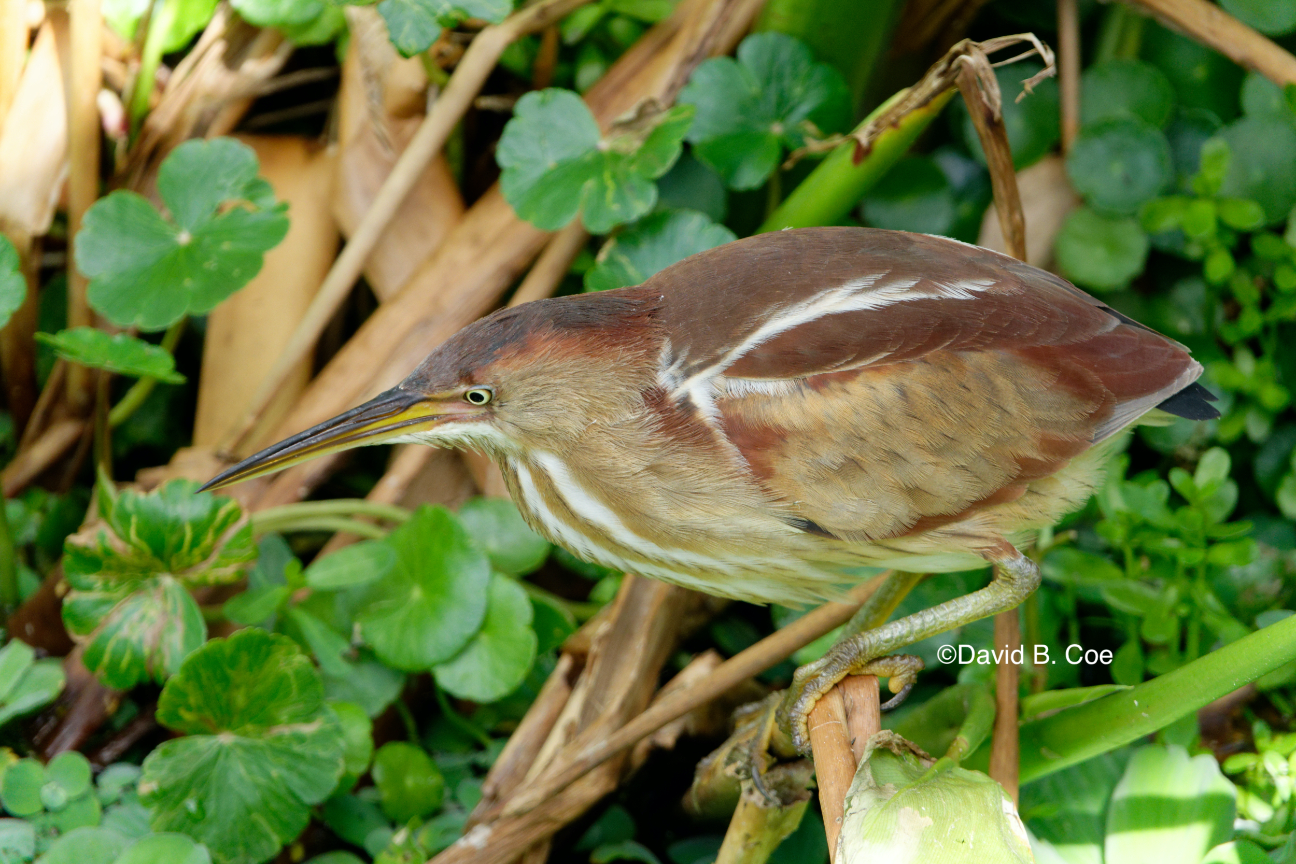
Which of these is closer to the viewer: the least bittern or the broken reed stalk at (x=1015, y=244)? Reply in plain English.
Pretty sure it's the least bittern.
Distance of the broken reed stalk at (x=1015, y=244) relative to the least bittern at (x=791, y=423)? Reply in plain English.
Looks like 0.094 metres.
